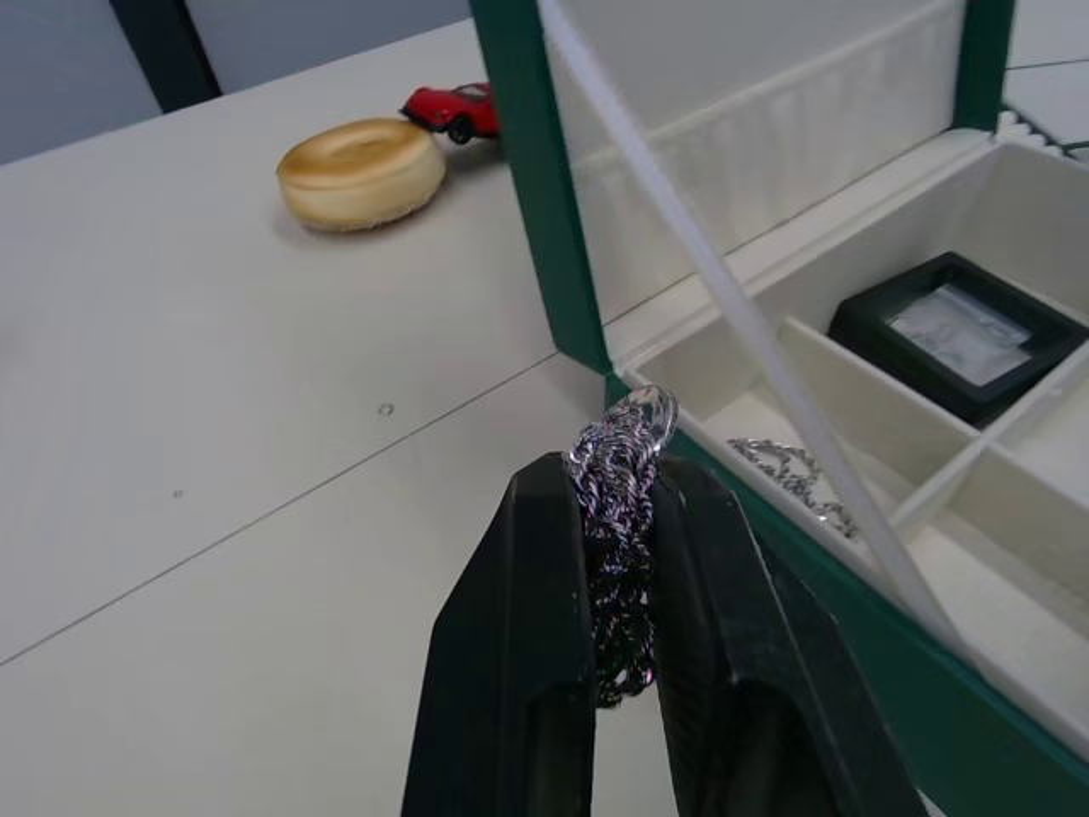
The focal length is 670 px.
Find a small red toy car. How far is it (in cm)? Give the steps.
Pixel: (463, 111)
Opposite edges: (448, 90), (451, 140)
Size in the image = sqrt((451 - 448)^2 + (140 - 90)^2) = 50 px
True size ≈ 3.3 cm
Depth = focal length * true size / size in the image = 670 * 3.3 / 50 = 44.2 cm
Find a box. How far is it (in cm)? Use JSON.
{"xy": [819, 128], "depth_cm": 25.2}
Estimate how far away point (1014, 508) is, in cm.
20.9
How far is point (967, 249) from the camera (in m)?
0.313
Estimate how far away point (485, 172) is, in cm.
43.2
